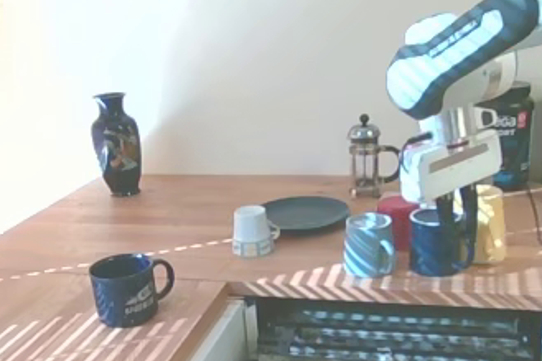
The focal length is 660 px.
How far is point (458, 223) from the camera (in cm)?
101.2
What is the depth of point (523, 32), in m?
0.682
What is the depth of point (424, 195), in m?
0.955
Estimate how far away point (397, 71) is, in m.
0.837
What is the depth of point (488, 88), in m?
0.855
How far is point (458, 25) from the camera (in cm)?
74.0
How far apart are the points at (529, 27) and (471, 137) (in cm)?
32.6
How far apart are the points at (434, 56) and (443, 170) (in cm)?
22.7
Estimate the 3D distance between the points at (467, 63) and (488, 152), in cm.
30.3
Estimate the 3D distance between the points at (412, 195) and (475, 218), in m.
0.140
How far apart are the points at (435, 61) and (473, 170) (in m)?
0.270
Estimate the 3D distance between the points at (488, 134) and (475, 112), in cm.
6.3
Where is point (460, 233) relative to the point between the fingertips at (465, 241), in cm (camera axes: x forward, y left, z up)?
-2.4, 1.5, 1.2
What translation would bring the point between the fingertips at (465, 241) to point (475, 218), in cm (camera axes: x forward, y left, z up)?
-1.0, -1.3, 3.6
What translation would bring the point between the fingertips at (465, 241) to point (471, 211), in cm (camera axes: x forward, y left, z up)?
-1.6, -0.6, 4.6
